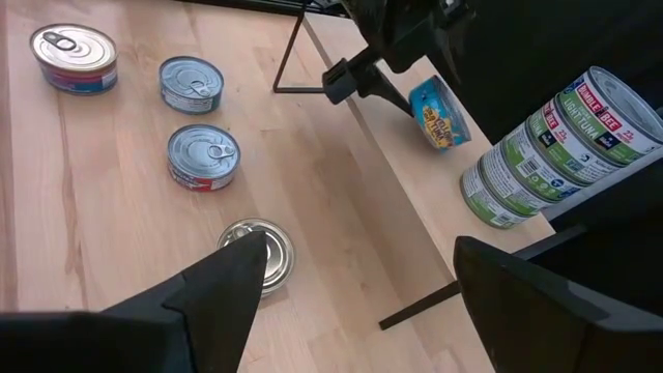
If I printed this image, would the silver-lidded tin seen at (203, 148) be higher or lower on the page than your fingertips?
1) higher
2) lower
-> 1) higher
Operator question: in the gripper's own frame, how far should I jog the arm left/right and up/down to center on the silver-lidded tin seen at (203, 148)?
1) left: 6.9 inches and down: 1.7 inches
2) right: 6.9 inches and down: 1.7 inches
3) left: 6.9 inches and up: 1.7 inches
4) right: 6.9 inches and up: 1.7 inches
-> 1) left: 6.9 inches and down: 1.7 inches
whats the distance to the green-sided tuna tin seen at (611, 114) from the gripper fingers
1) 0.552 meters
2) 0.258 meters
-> 2) 0.258 meters
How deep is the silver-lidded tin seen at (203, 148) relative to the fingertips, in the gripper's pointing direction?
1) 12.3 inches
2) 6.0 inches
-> 1) 12.3 inches
